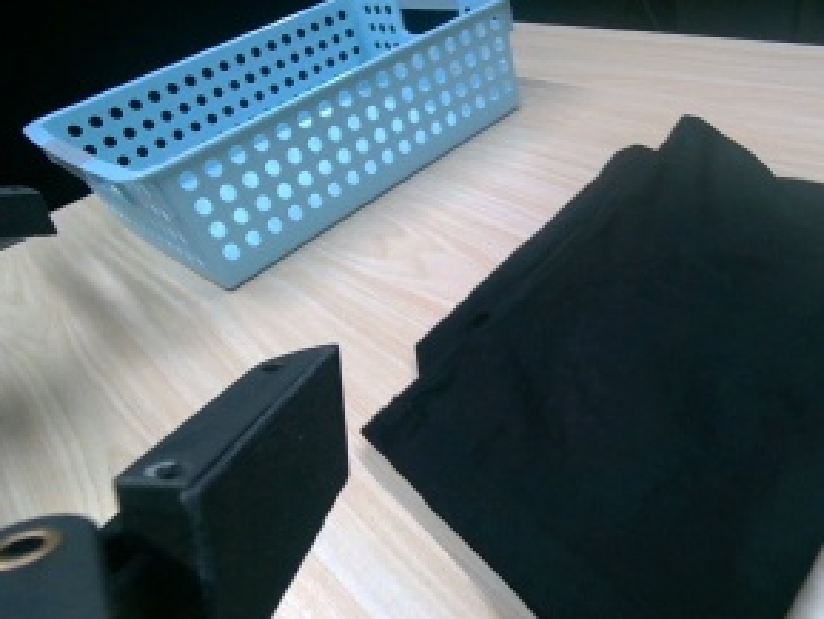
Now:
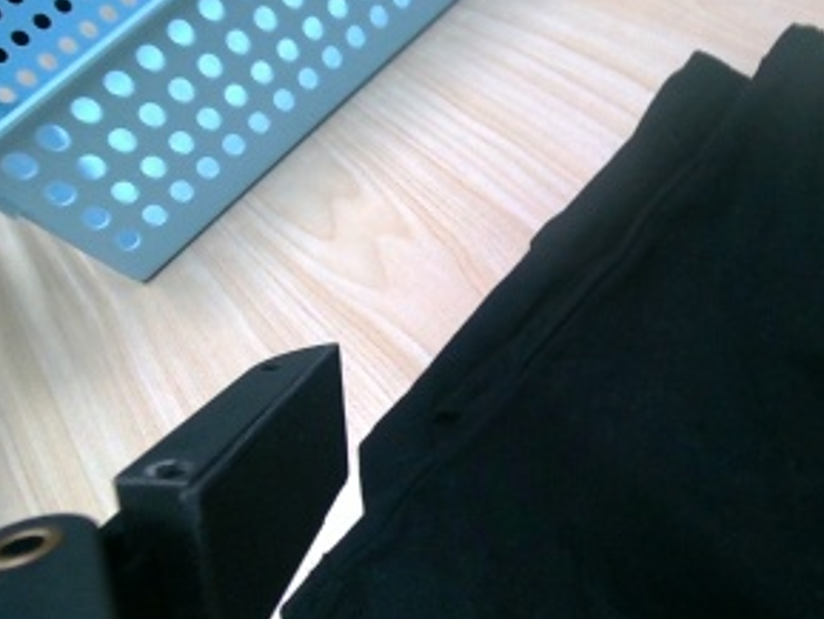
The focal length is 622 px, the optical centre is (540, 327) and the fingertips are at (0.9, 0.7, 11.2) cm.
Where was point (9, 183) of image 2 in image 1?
[178, 192]
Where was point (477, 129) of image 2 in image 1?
[489, 198]
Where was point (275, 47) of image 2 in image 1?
[355, 141]
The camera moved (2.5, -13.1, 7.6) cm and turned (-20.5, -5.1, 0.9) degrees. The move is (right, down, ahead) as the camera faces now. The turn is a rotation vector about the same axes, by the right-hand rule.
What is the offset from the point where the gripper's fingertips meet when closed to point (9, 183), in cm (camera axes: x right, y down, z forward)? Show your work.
Same point in image 1: (178, 192)
Lens distortion: small
Without the rotation = (178, 192) rotated by (20.5, 5.1, -0.9) degrees = (196, -52)
Parallax in y = -52 - 183 = -235 px
Pixels from centre = -52 - 327 = -379 px
Depth = (focal length * move down - pixels from centre * move ahead) / parallax = (622 * (-13.1) - (-379) * 7.6) / (-235) = (-8148.2 - (-2880.4)) / (-235) = -5267.8 / (-235) = 22.4 cm
Right of the camera: about -19.3 cm
Down from the camera: about -5.2 cm
From the fingertips = (right, down, depth) - fingertips = (-19.3, -5.2, 22.4) - (0.9, 0.7, 11.2) = (-20.2, -5.9, 11.2) cm
Is that point where the fingertips would close? no
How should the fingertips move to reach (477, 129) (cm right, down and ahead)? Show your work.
Same point in image 1: (489, 198)
Lens distortion: small
Without the rotation = (489, 198) rotated by (20.5, 5.1, -0.9) degrees = (537, -63)
Parallax in y = -63 - 129 = -192 px
Pixels from centre = -63 - 327 = -390 px
Depth = (focal length * move down - pixels from centre * move ahead) / parallax = (622 * (-13.1) - (-390) * 7.6) / (-192) = (-8148.2 - (-2964)) / (-192) = -5184.2 / (-192) = 27.0 cm
Right of the camera = (x - centre x) * depth / focal length = (477 - 540) * 27.0 / 622 = -2.7 cm
Down from the camera = (y - centre y) * depth / focal length = (129 - 327) * 27.0 / 622 = -8.6 cm
From the fingertips = (right, down, depth) - fingertips = (-2.7, -8.6, 27.0) - (0.9, 0.7, 11.2) = (-3.6, -9.3, 15.8) cm
Is that point where the fingertips would close? no
